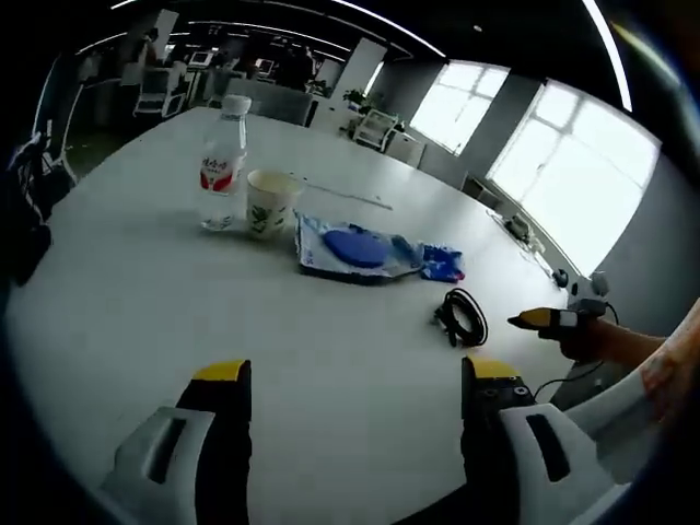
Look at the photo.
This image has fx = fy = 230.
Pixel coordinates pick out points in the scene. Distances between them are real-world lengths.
Give an estimate of the distance between the spot at pixel (491, 214) and the spot at pixel (526, 249). A rough figure will do.
329 mm

Give an estimate of the distance between the spot at pixel (272, 251) and the spot at pixel (232, 349). A rough figure will do.
147 mm

Give an estimate of the distance between the spot at pixel (349, 419) and the spot at pixel (433, 445). A rough figure will do.
103 mm

please estimate depth for the spot at pixel (433, 445)
A rough figure will do.
178 mm

Estimate the distance from the camera to the spot at pixel (232, 349). A rough figure will do.
179 mm

